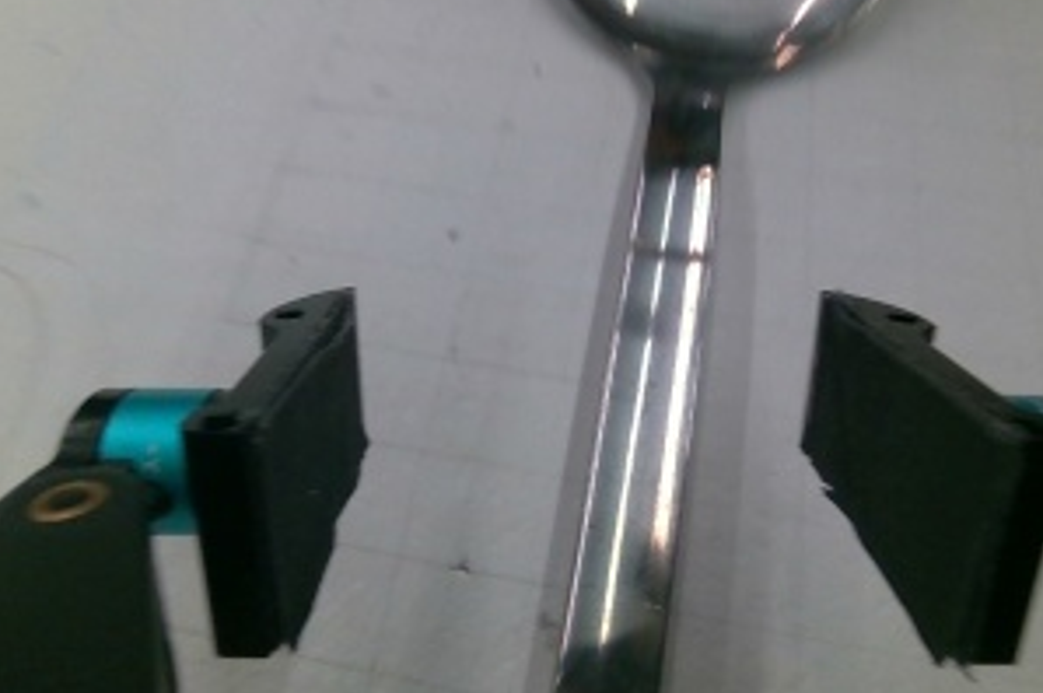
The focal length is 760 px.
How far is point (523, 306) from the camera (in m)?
0.161
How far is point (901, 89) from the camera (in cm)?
18.5
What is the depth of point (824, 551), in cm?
13.9
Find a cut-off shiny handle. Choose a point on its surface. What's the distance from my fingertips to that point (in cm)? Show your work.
Where the fingertips would meet: pixel (576, 358), depth: about 11.4 cm
Cut-off shiny handle: pixel (610, 652), depth: about 13.1 cm
Forward = object depth - fingertip depth = 13.1 - 11.4 = 1.7 cm
Right of the fingertips: about 0.8 cm
Down from the fingertips: about 5.2 cm
Straight-line distance = sqrt(forward^2 + right^2 + down^2) = sqrt(1.7^2 + 0.8^2 + 5.2^2) = 5.5 cm
